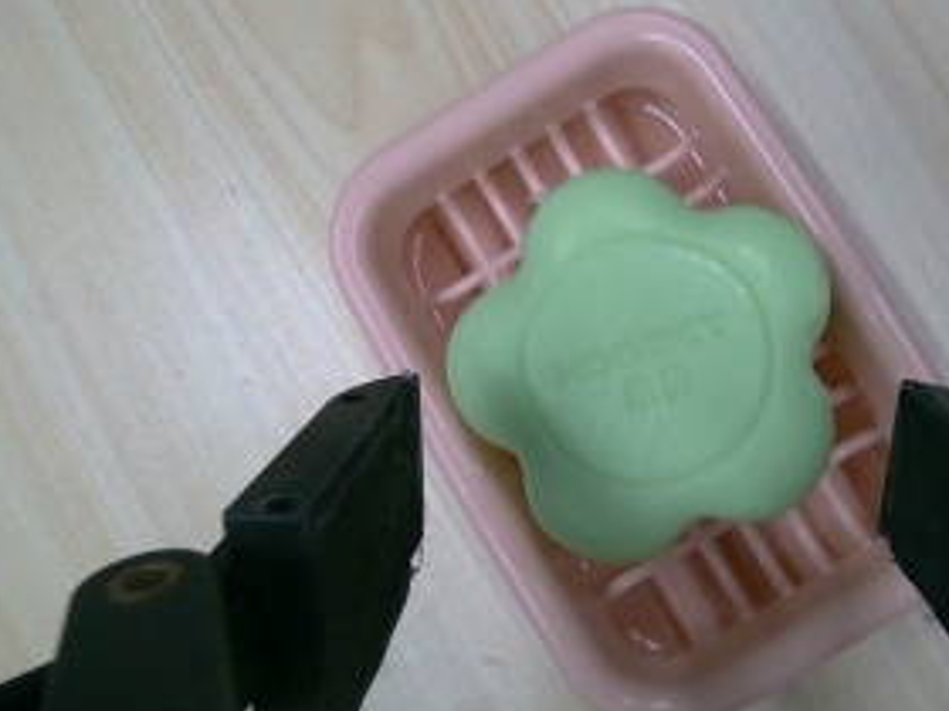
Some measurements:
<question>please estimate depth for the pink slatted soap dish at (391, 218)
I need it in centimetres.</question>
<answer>Roughly 14.1 centimetres.</answer>
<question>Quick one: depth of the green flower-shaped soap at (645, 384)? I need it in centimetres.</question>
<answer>It's 11.5 centimetres away.</answer>
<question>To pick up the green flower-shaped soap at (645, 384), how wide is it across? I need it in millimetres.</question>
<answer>I'd put it at 59 millimetres.</answer>
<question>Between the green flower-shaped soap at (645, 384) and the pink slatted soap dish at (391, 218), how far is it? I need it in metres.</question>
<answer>Roughly 0.062 metres in a straight line.</answer>
